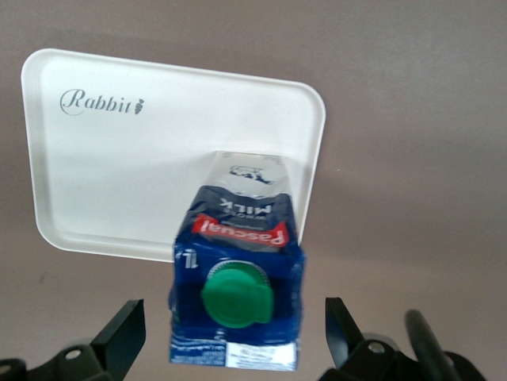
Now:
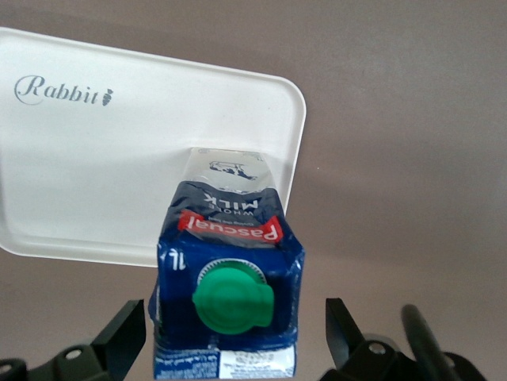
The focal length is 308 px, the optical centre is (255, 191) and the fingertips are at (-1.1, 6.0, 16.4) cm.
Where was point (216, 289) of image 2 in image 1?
[222, 287]
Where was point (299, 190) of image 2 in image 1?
[320, 191]
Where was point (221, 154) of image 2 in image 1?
[242, 158]
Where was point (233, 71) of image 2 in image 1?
[254, 78]
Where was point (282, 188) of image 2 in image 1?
[302, 190]
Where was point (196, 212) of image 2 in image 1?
[211, 216]
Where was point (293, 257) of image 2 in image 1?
[293, 261]
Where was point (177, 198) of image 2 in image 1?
[195, 202]
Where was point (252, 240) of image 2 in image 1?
[259, 244]
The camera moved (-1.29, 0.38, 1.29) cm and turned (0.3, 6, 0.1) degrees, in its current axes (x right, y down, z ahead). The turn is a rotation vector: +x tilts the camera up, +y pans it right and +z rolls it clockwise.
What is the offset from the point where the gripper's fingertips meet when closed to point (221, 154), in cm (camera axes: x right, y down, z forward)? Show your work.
Same point in image 1: (242, 158)
Lens distortion: small
Without the rotation = (242, 158) rotated by (-0.3, -6, -0.1) degrees = (209, 159)
Parallax in x = 209 - 221 = -12 px
Pixels from centre = 209 - 255 = -46 px
Depth = (focal length * move right - pixels from centre * move ahead) / parallax = (308 * (-1.29) - (-46) * 1.29) / (-12) = (-397.32 - (-59.34)) / (-12) = -337.98 / (-12) = 28.2 cm
Right of the camera = (x - centre x) * depth / focal length = (221 - 255) * 28.2 / 308 = -3.1 cm
Down from the camera = (y - centre y) * depth / focal length = (154 - 191) * 28.2 / 308 = -3.4 cm
From the fingertips = (right, down, depth) - fingertips = (-3.1, -3.4, 28.2) - (-1.1, 6.0, 16.4) = (-2.0, -9.4, 11.8) cm
If I closed now, would that point be between the fingertips? no
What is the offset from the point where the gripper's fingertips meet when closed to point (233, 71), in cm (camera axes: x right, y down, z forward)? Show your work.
Same point in image 1: (254, 78)
Lens distortion: small
Without the rotation = (254, 78) rotated by (-0.3, -6, -0.1) degrees = (221, 79)
Parallax in x = 221 - 233 = -12 px
Pixels from centre = 221 - 255 = -34 px
Depth = (focal length * move right - pixels from centre * move ahead) / parallax = (308 * (-1.29) - (-34) * 1.29) / (-12) = (-397.32 - (-43.86)) / (-12) = -353.46 / (-12) = 29.5 cm
Right of the camera = (x - centre x) * depth / focal length = (233 - 255) * 29.5 / 308 = -2.1 cm
Down from the camera = (y - centre y) * depth / focal length = (71 - 191) * 29.5 / 308 = -11.5 cm
From the fingertips = (right, down, depth) - fingertips = (-2.1, -11.5, 29.5) - (-1.1, 6.0, 16.4) = (-1.0, -17.5, 13.1) cm
If I closed now, would that point be between the fingertips? no
